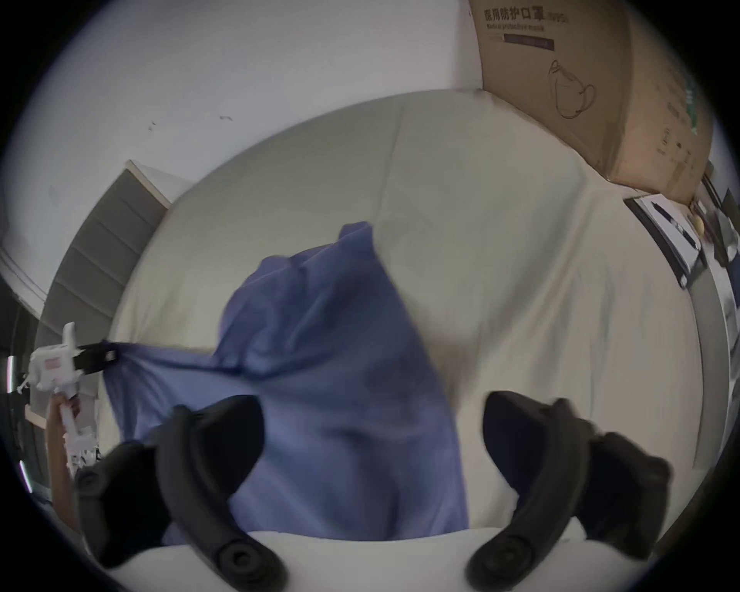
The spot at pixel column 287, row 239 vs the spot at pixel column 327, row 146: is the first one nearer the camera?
yes
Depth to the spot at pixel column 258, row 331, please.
212 millimetres
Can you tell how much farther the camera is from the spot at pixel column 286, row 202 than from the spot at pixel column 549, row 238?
141 millimetres
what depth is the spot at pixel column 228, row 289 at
251 millimetres
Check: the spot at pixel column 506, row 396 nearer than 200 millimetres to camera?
yes
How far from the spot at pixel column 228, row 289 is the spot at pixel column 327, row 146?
344 millimetres
